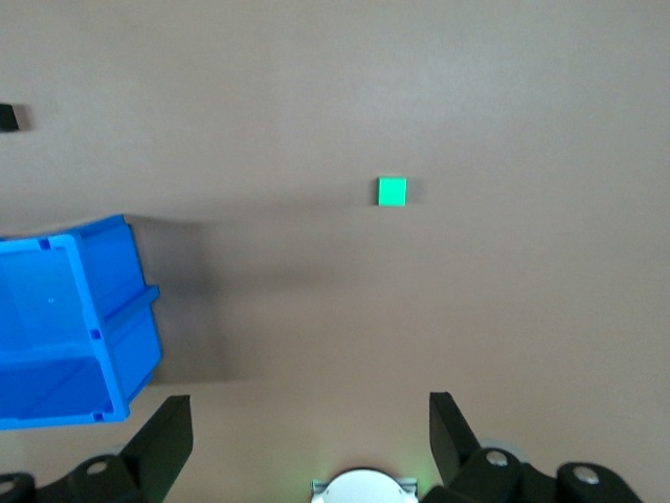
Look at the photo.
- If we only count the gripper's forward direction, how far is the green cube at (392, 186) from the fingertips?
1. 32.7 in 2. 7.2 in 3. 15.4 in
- 3
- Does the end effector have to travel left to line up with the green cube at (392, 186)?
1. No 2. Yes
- 1
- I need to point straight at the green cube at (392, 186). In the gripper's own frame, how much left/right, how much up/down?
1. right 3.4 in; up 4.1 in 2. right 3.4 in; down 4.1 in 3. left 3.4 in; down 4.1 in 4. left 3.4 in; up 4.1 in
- 1
